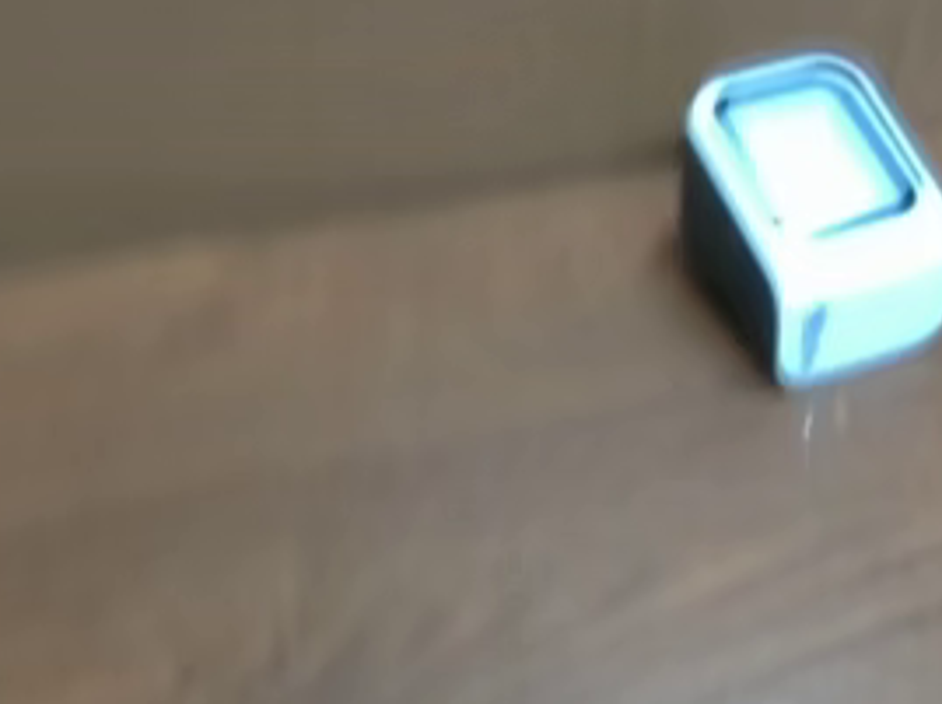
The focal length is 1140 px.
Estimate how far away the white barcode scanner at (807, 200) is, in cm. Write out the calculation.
Physical size ≈ 14.6 cm
Edge pixels: (757, 63), (868, 366)
Size in pixels = √((868 − 757)² + (366 − 63)²) = 323 px
Distance from the camera = focal length × physical size / size in pixels = 1140 × 14.6 / 323 = 51.5 cm
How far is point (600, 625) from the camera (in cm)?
43.3
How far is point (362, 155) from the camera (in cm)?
60.4
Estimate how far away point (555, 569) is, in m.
0.451
